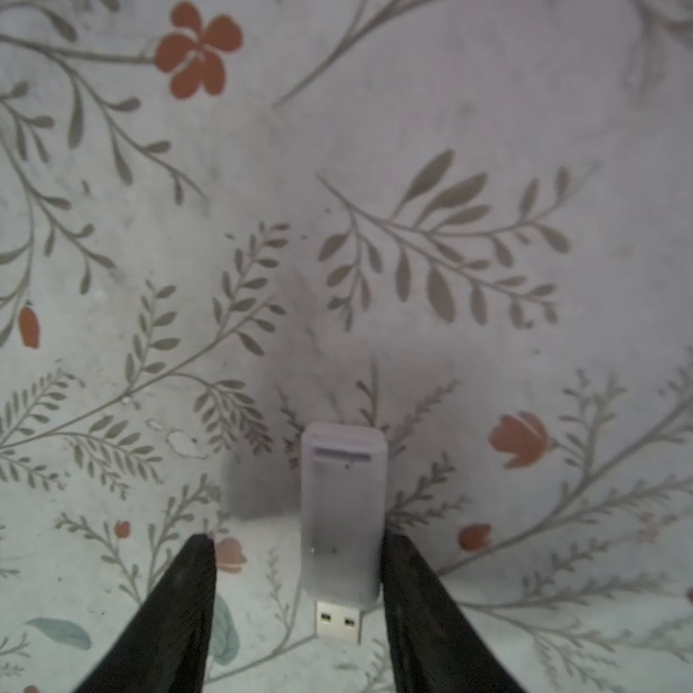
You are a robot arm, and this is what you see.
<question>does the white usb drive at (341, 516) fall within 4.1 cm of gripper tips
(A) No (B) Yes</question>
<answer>(B)</answer>
